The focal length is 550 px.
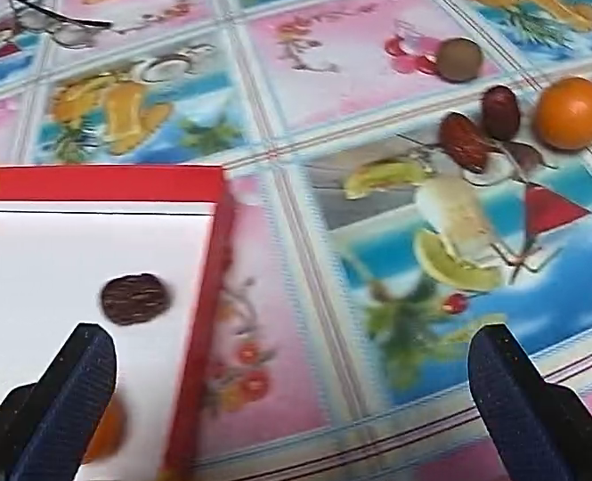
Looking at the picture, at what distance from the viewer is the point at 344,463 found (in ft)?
0.527

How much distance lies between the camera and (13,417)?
8.0 cm

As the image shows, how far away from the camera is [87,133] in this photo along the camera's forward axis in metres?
0.287

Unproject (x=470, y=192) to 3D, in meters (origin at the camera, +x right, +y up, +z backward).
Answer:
(0.072, 0.019, -0.220)

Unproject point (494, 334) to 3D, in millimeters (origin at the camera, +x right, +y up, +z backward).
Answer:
(41, -20, -107)

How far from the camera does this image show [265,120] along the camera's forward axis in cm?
26.9

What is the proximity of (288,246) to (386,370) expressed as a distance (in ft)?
0.216

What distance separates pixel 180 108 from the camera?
287 mm

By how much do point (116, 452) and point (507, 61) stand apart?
0.264 m

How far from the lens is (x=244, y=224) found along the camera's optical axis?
8.99 inches

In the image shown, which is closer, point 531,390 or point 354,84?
point 531,390

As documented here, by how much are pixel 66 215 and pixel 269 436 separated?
0.139 meters

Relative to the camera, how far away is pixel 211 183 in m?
0.215

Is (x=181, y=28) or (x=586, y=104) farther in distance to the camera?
(x=181, y=28)

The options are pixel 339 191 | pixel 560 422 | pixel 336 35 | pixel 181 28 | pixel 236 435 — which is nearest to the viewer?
pixel 560 422

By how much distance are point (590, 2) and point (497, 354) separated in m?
0.315

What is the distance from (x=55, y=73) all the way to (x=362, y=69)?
0.209m

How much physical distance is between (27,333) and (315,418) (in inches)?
4.59

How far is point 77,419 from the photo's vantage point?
3.66 inches

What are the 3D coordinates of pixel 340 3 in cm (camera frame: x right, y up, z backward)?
(3.0, 15.5, -33.7)

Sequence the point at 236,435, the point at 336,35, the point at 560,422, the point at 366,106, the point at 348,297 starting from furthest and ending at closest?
1. the point at 336,35
2. the point at 366,106
3. the point at 348,297
4. the point at 236,435
5. the point at 560,422

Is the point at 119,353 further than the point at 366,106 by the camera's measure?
No

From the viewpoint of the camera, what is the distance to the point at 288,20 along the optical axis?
0.331 meters
